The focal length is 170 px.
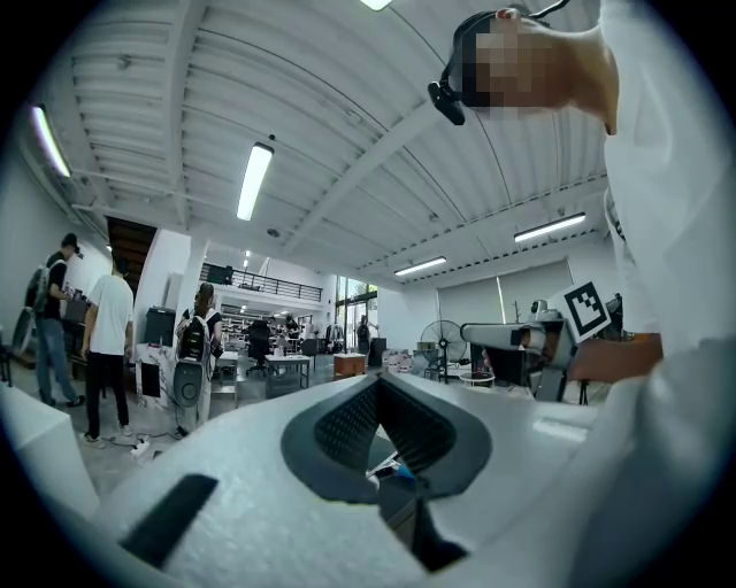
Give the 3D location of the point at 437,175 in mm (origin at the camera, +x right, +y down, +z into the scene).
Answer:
(765, -1364, 1707)

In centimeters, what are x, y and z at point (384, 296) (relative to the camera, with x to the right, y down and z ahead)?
(45.2, 13.7, 581.3)

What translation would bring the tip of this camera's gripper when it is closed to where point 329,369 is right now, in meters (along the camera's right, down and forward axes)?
(-1.167, 2.074, 4.403)

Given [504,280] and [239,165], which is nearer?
[239,165]

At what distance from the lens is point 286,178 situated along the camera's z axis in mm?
1744

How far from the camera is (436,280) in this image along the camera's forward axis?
4817 mm

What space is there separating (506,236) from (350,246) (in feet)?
10.208

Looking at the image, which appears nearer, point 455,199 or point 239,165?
point 239,165

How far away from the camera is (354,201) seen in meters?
2.190

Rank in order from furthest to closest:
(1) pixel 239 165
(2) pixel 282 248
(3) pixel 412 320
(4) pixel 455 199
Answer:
(3) pixel 412 320 → (2) pixel 282 248 → (4) pixel 455 199 → (1) pixel 239 165

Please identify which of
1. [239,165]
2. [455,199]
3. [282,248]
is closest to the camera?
[239,165]

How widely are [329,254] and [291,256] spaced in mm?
822

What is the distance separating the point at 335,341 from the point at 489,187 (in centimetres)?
645.0

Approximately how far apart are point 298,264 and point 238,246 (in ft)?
4.154

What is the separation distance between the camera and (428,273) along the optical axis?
15.756 feet

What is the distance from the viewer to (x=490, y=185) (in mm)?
1727

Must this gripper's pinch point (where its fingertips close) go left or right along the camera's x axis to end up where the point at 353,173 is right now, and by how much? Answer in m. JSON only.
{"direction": "left", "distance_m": 0.193}

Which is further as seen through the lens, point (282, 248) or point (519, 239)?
point (282, 248)

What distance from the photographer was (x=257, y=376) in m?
3.130

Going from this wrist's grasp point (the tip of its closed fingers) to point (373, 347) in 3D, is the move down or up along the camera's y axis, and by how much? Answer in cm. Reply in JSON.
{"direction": "down", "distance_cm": 155.6}

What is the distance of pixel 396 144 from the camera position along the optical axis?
1.222m

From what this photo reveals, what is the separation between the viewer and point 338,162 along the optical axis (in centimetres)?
159.2

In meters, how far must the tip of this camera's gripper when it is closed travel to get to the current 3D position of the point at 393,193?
2.356

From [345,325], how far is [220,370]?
13.600ft

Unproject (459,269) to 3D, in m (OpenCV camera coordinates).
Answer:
(2.386, -0.640, 4.385)

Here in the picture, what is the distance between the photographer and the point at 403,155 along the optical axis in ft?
4.907

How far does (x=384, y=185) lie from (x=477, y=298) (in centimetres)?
378.1
